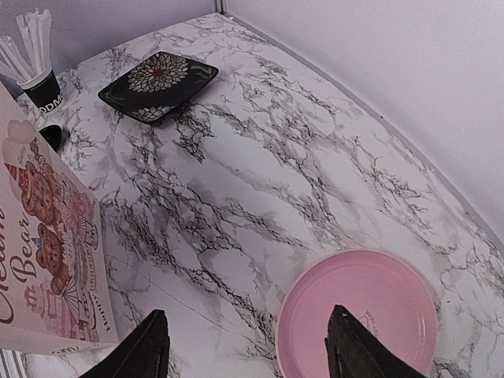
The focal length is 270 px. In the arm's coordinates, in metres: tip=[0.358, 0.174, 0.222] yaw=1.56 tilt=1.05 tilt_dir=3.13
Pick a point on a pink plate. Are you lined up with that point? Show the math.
Pink plate: pixel (383, 293)
Going straight down, the gripper lands at: (245, 342)
Error right in the picture ≈ 0.169 m
Error up in the picture ≈ 0.044 m
Picture right, in the arm's axes = (cos(yaw), sin(yaw)) = (cos(1.56), sin(1.56)) = (0.011, 1.000)
Picture up, in the arm's axes = (-sin(yaw), cos(yaw)) = (-1.000, 0.011)
Move = error right * picture right + error up * picture up = 0.169 * (0.011, 1.000) + 0.044 * (-1.000, 0.011) = (-0.042, 0.169) m
New position = tip + move = (0.358, 0.174) + (-0.042, 0.169) = (0.316, 0.343) m
Distance to move = sqrt((-0.042)^2 + 0.169^2) = 0.174 m
Lined up (within 0.02 m)? 0.174 >= 0.02, so no
